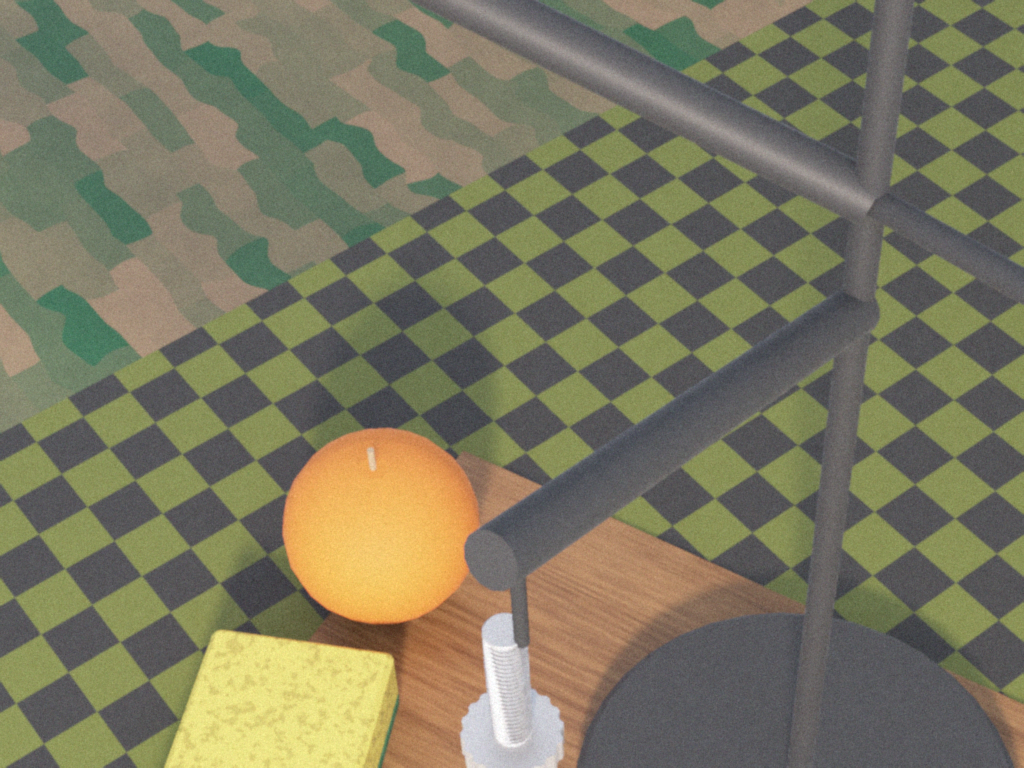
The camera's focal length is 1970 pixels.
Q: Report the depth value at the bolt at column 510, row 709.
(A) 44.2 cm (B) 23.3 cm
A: (A)
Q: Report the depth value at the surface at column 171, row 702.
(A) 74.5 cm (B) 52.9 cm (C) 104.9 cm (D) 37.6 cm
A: (A)
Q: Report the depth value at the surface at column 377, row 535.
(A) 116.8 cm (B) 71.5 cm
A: (B)
